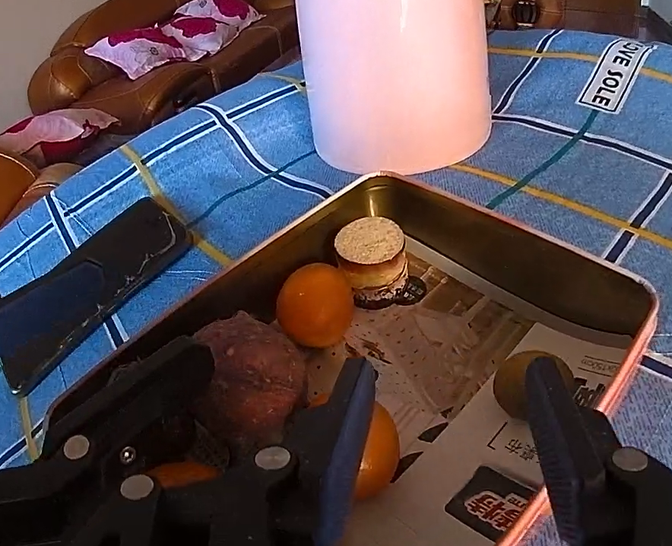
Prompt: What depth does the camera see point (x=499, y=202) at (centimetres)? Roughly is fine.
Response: approx. 26 centimetres

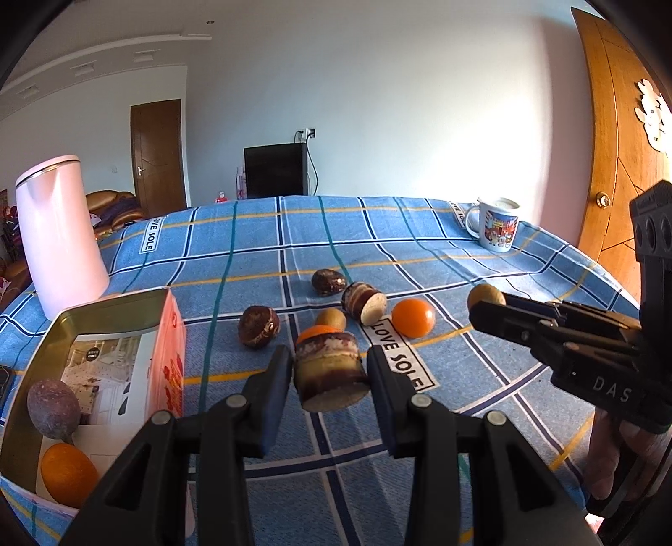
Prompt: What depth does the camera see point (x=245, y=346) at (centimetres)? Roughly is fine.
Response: approx. 21 centimetres

